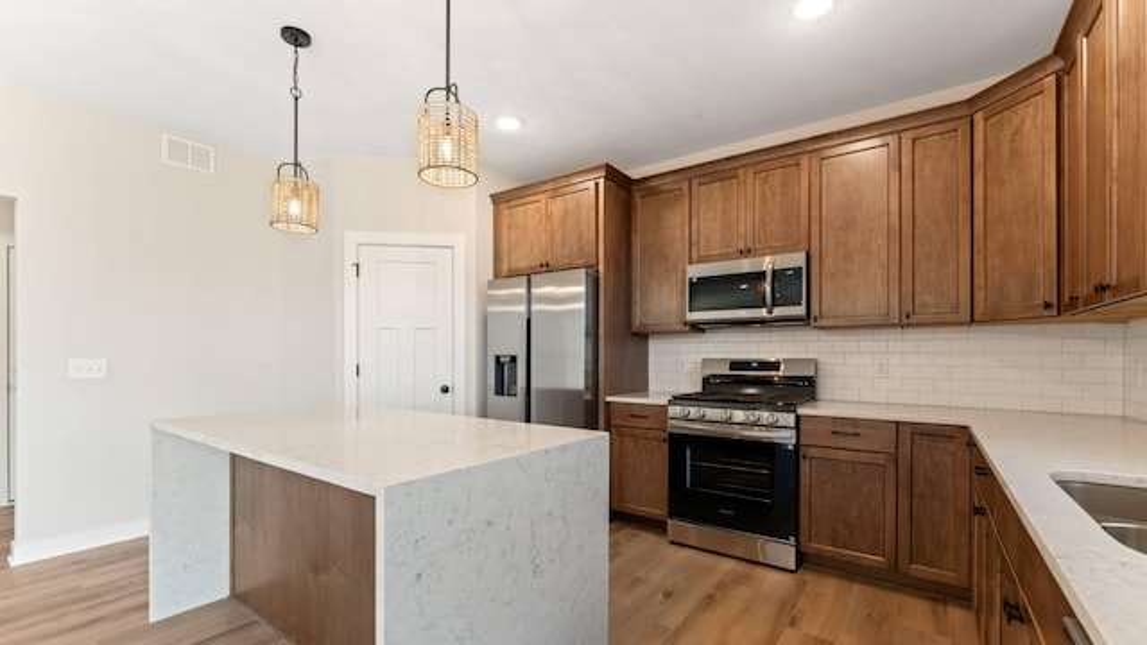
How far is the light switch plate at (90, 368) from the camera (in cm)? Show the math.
Endpoints: (68, 368), (108, 368)
True size ≈ 24.3 cm
Size in the image = 108 - 68 = 40 px
Focal length ≈ 540 px
Depth = focal length · true size / size in the image = 540 · 24.3 / 40 = 328.1 cm
